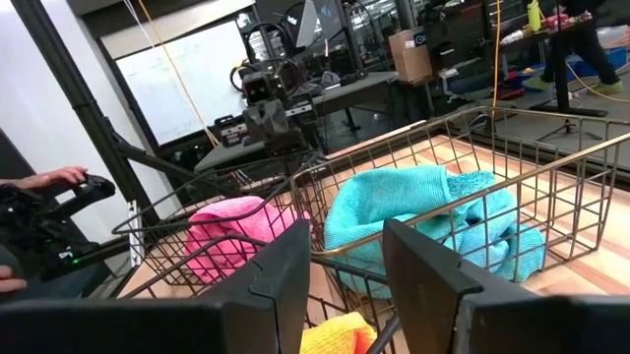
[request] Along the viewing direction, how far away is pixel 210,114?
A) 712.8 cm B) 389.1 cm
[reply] B)
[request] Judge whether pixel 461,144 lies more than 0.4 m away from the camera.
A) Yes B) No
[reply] A)
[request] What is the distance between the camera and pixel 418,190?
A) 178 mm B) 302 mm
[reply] B)
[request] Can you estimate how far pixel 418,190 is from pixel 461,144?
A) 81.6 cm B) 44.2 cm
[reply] B)
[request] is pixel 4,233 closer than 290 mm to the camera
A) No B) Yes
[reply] A)
